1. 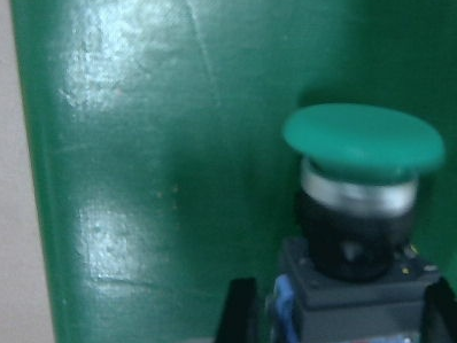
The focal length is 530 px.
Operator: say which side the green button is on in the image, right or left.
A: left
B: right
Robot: B
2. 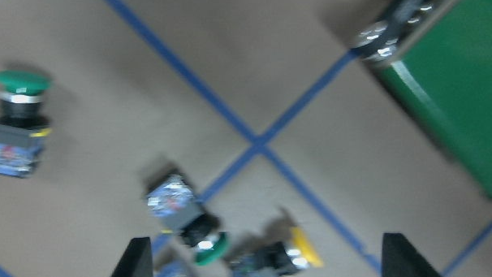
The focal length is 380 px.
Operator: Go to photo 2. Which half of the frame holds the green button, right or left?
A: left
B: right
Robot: A
